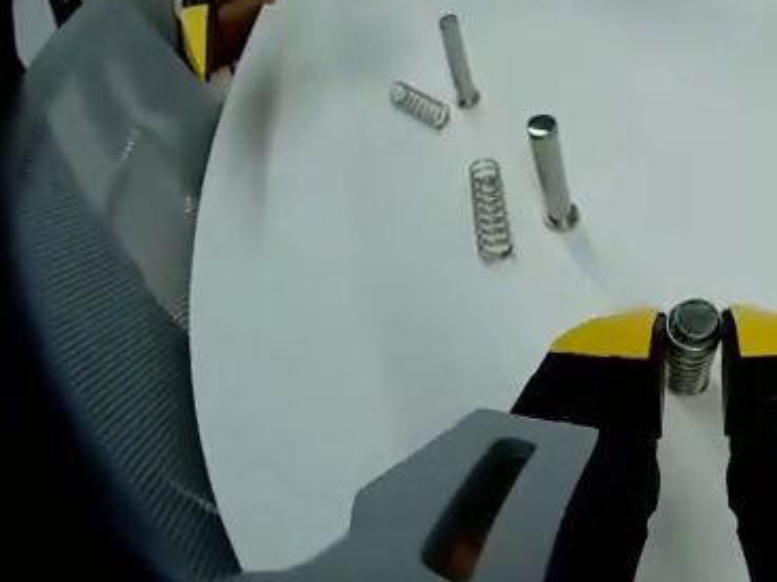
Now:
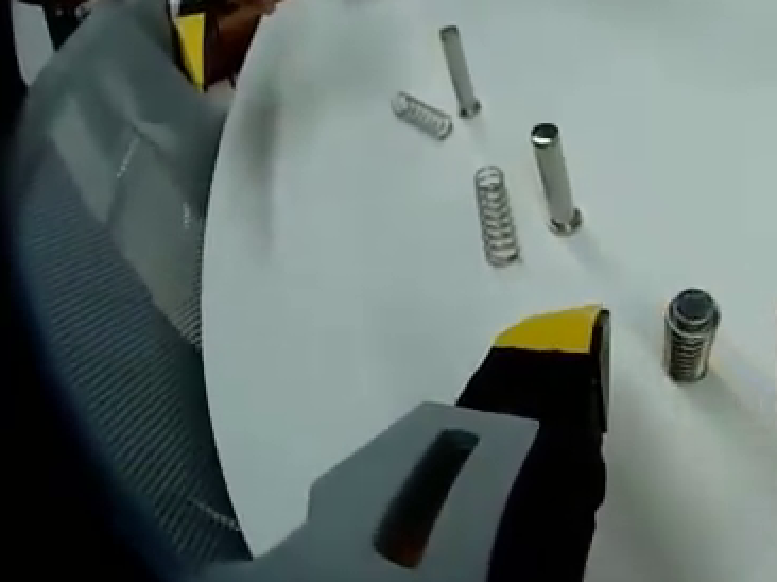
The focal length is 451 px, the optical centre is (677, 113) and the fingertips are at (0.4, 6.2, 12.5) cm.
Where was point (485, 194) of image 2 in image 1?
[479, 186]
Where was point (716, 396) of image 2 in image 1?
[712, 409]
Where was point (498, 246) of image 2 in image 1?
[490, 240]
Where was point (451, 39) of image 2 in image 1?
[450, 27]
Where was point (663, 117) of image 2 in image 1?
[665, 111]
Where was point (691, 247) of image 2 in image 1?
[691, 247]
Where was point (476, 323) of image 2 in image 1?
[469, 319]
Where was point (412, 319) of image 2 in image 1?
[402, 314]
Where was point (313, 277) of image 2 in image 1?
[304, 266]
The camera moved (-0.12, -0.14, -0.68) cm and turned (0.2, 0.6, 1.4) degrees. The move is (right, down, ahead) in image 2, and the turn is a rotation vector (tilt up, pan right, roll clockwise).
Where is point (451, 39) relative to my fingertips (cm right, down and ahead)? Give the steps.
Same point in image 1: (450, 27)
Lens distortion: too large to triangulate
Depth by eye ≈ 23.2 cm
Right of the camera ≈ -12.9 cm
Down from the camera ≈ -4.2 cm
Offset = (right, down, depth) − fingertips = (-12.9, -4.2, 23.2) − (0.4, 6.2, 12.5) = (-13.3, -10.4, 10.7) cm
Between the fingers? no
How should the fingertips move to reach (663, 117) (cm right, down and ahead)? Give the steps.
Same point in image 1: (665, 111)
Lens distortion: small
Corrected for the turn = (665, 111) rotated by (-0.2, -0.6, -1.4) degrees = (660, 113)
Shift in y = 113 − 117 = -4 px, too small to triangulate
Depth by eye ≈ 27.5 cm
Right of the camera = (x − centre x) × depth / focal length = (663 − 677) × 27.5 / 451 = -0.9 cm
Down from the camera = (y − centre y) × depth / focal length = (117 − 113) × 27.5 / 451 = 0.2 cm
Offset = (right, down, depth) − fingertips = (-0.9, 0.2, 27.5) − (0.4, 6.2, 12.5) = (-1.3, -6.0, 15.0) cm
Between the fingers? no
